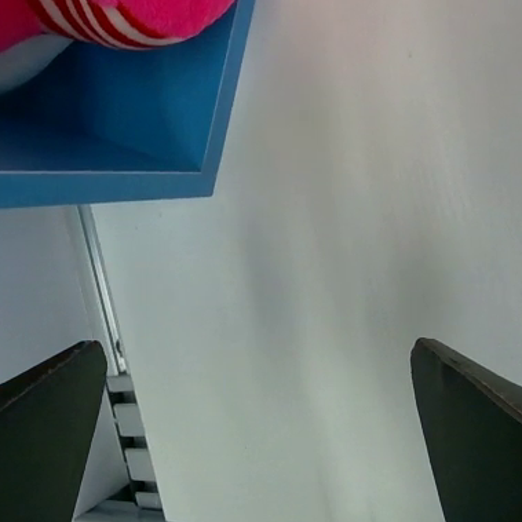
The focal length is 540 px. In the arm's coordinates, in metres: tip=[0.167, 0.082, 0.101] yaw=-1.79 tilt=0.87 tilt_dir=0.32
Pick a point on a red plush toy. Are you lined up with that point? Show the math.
Red plush toy: pixel (19, 4)
Spot straight below the gripper: (369, 301)
Error right in the picture ≈ -0.093 m
Error up in the picture ≈ 0.108 m
Picture right, in the arm's axes = (cos(yaw), sin(yaw)) = (cos(-1.79), sin(-1.79)) = (-0.217, -0.976)
Picture up, in the arm's axes = (-sin(yaw), cos(yaw)) = (0.976, -0.217)
Move = error right × picture right + error up × picture up = -0.093 × (-0.217, -0.976) + 0.108 × (0.976, -0.217) = (0.126, 0.067) m
Goal = tip + move = (0.167, 0.082) + (0.126, 0.067) = (0.293, 0.149) m
Length of the move = √(0.126² + 0.067²) = 0.143 m
Lined up (within 0.02 m)? 0.143 ≥ 0.02, so no
